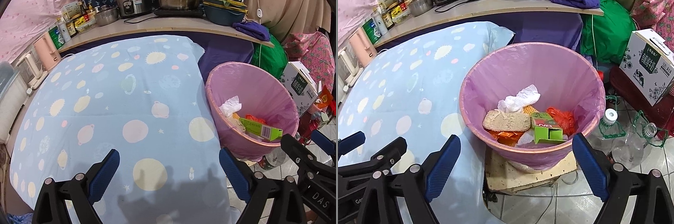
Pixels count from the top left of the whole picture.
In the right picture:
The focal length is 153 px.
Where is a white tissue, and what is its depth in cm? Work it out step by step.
Position in the image: (520, 99)
Opposite edges: (500, 110), (538, 92)
Size in pixels = √((538 - 500)² + (110 - 92)²) = 42 px
Physical size ≈ 10.7 cm
Depth = focal length · physical size / size in pixels = 153 · 10.7 / 42 = 39.0 cm
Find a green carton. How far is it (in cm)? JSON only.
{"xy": [547, 131], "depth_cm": 19.6}
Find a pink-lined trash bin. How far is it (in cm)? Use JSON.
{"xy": [491, 68], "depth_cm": 32.3}
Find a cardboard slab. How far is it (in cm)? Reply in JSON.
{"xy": [531, 176], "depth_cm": 38.0}
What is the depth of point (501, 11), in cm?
50.1
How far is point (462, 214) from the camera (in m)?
0.15
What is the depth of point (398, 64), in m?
0.41
